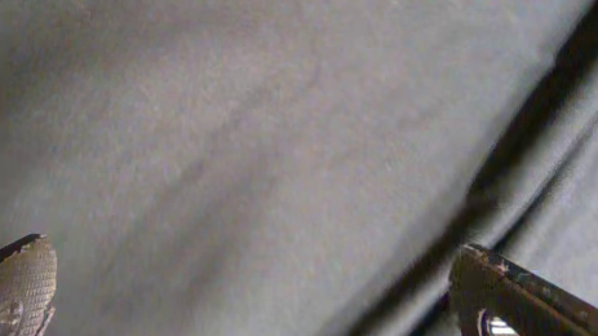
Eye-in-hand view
The axial distance from the jaws to the black T-shirt located at 228,71 is 0.09 metres.
I need to move sideways to line up with the black T-shirt located at 228,71, and the move is 0.01 metres to the left.
